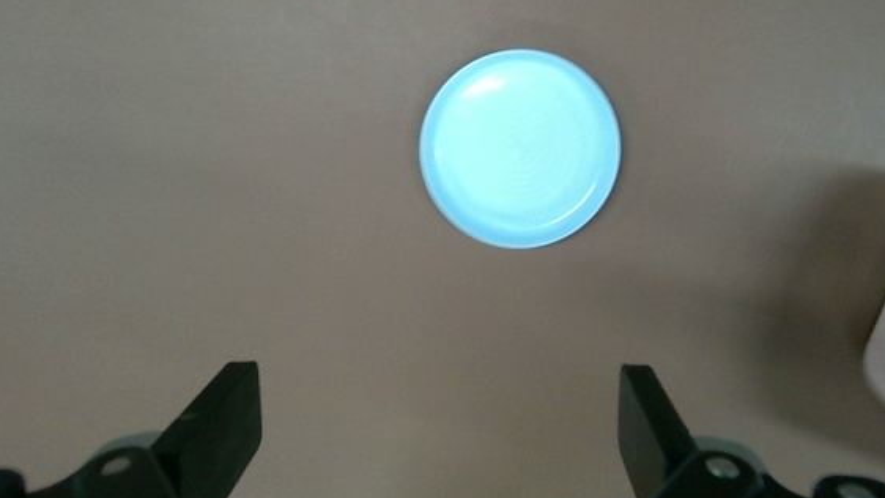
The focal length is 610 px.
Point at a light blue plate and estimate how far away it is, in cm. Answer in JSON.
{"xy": [520, 137], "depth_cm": 58.2}
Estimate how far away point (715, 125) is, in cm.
56.5
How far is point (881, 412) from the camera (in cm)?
56.9
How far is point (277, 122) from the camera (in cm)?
61.8
